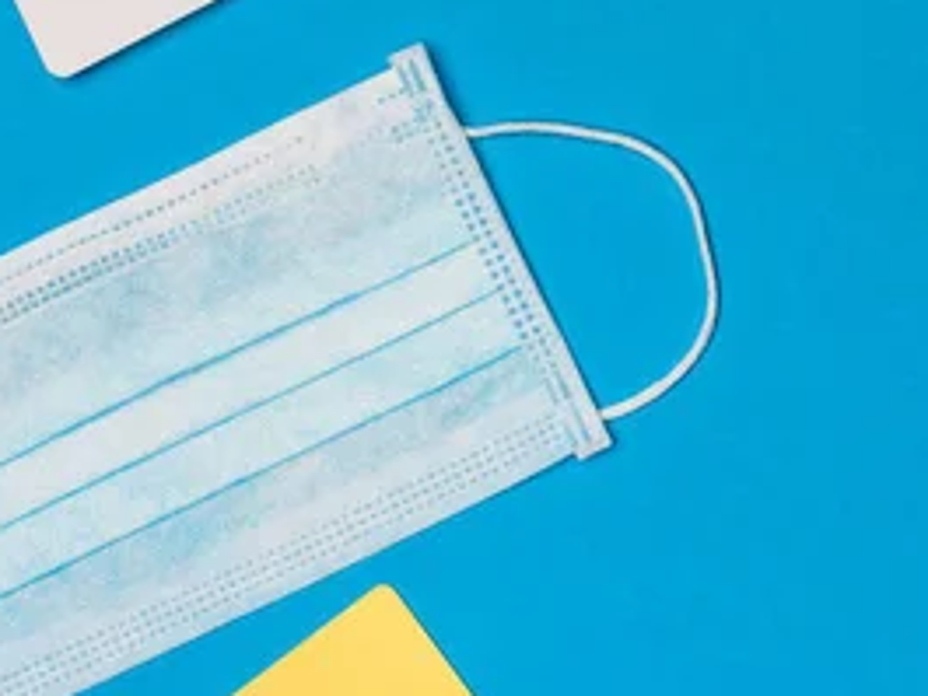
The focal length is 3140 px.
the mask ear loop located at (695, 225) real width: 5.6 cm.
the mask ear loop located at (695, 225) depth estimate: 67.2 cm.
